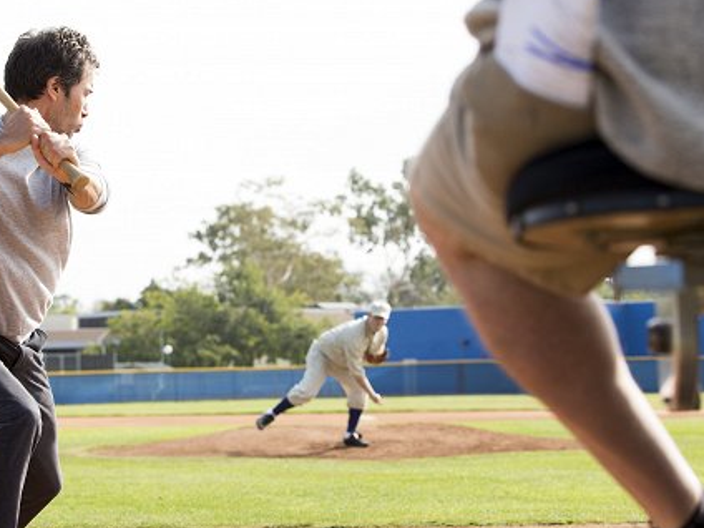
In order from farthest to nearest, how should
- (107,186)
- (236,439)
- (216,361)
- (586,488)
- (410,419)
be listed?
(216,361) > (410,419) > (236,439) > (586,488) > (107,186)

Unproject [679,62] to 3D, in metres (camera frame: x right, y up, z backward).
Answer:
(0.37, 0.23, -1.64)

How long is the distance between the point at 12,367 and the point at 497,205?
3.61m

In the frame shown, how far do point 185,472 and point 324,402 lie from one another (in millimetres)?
26970

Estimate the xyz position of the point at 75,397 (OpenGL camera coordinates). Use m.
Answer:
(-9.13, -4.42, -47.77)

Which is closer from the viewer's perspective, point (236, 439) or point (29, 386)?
point (29, 386)

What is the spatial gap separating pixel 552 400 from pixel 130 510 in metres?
7.92

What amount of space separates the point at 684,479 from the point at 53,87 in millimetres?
3521

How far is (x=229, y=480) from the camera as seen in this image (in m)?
13.0

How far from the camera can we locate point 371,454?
16994 mm

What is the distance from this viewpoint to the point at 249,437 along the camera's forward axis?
19.1 m

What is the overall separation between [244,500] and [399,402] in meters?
28.6

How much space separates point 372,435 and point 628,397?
1736 centimetres

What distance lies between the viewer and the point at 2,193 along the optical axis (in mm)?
5047

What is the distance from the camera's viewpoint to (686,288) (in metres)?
1.71

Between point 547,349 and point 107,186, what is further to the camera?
point 107,186

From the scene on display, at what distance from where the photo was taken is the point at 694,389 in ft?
6.04

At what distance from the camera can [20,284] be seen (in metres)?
5.04

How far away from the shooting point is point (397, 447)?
17644 millimetres

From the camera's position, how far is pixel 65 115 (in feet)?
17.2

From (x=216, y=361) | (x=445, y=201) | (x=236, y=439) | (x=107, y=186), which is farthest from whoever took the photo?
(x=216, y=361)

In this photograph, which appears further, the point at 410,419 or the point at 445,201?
the point at 410,419

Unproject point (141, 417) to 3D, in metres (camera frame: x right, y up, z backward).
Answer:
(-4.70, -3.44, -32.38)
